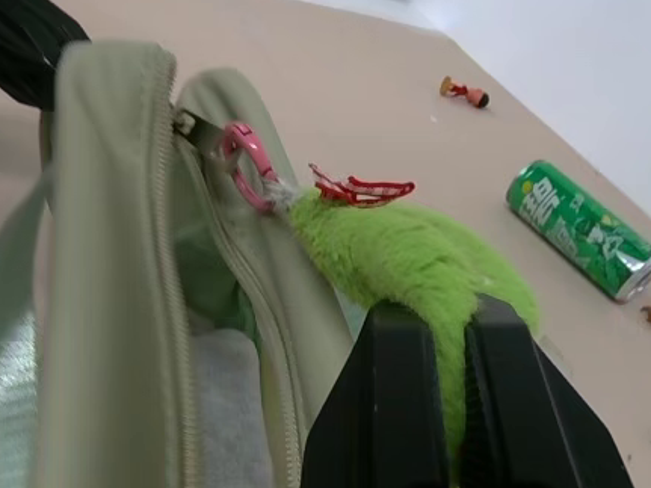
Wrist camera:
Input: Estimate the distance between the camera and the zipper located at x=182, y=379. No need to be exact. Say it as you would aloud.
Output: eleven centimetres
Input: Which one is closer to the lens, the spot at pixel x=323, y=319 or the spot at pixel x=224, y=200, in this image?
Output: the spot at pixel x=323, y=319
Input: Tell me the distance from the camera to the spot at pixel x=175, y=370. No need to be exact. Say it as you would aloud.
Output: eleven centimetres
Input: From the camera, how far is the spot at pixel x=160, y=100? No need to be exact. Say it as you would aloud.
Output: thirteen centimetres
Input: Can you estimate how far the zipper located at x=182, y=379 is from the spot at pixel x=162, y=86? No need to be exact. Say it as you would aloud.
Output: seven centimetres
Input: What's the camera depth reading for the spot at pixel x=514, y=80? No need to be exact. Say it as you would aloud.
Output: eighty-three centimetres
